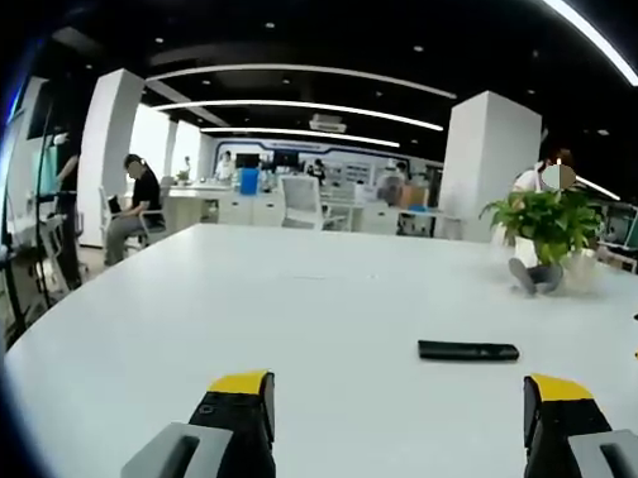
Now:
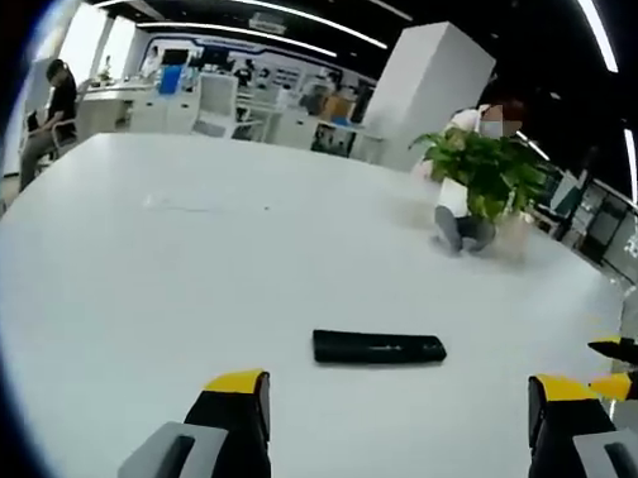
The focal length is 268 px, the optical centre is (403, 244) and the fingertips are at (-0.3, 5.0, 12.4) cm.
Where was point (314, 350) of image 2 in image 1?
[419, 352]
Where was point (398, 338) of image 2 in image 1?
[483, 345]
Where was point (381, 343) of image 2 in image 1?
[470, 348]
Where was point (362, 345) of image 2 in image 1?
[455, 349]
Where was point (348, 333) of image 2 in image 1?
[444, 342]
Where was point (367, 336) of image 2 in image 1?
[459, 344]
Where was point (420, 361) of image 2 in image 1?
[500, 359]
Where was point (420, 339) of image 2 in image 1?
[501, 346]
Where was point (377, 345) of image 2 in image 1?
[467, 349]
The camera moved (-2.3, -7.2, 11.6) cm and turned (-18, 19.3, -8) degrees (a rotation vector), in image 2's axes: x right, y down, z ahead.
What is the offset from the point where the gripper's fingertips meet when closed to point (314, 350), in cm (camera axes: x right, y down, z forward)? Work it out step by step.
In image 1: (419, 352)
Lens distortion: significant, but it mostly cancels in the depth
With the camera's turn undone = (419, 352) rotated by (18, -19.3, 8) degrees = (319, 259)
Shift in y = 259 - 350 = -91 px
Pixels from centre = 259 - 244 = 15 px
Depth = (focal length * move down - pixels from centre * move ahead) / shift = (268 * (-7.2) - 15 * 11.6) / (-91) = (-1929.6 - 174) / (-91) = -2103.6 / (-91) = 23.1 cm
Right of the camera ~ -8.4 cm
Down from the camera ~ 10.1 cm
From the fingertips = (right, down, depth) - fingertips = (-8.4, 10.1, 23.1) - (-0.3, 5.0, 12.4) = (-8.1, 5.1, 10.7) cm
Would the fingertips close on that exact spot? no
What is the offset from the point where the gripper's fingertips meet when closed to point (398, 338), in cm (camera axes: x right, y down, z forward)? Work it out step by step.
In image 1: (483, 345)
Lens distortion: too large to triangulate
Depth ~ 28.3 cm
Right of the camera ~ -0.6 cm
Down from the camera ~ 10.3 cm
From the fingertips = (right, down, depth) - fingertips = (-0.6, 10.3, 28.3) - (-0.3, 5.0, 12.4) = (-0.3, 5.3, 15.9) cm
Would the fingertips close on that exact spot? no
